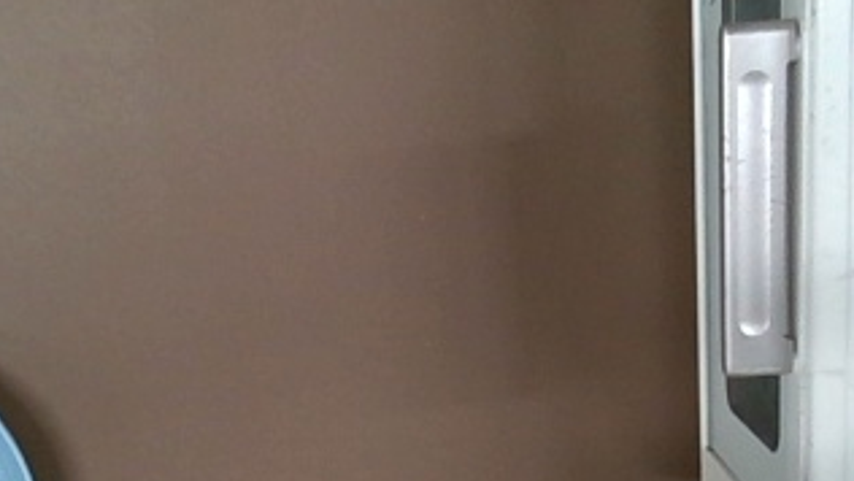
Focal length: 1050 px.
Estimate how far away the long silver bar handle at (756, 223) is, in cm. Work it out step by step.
True size ≈ 13.3 cm
Endpoints: (755, 374), (758, 23)
Size in the image = √((758 - 755)² + (374 - 23)²) = 351 px
Distance = focal length × true size / size in the image = 1050 × 13.3 / 351 = 39.8 cm
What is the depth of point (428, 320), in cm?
59.6
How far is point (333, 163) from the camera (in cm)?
57.2
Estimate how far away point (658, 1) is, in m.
0.556
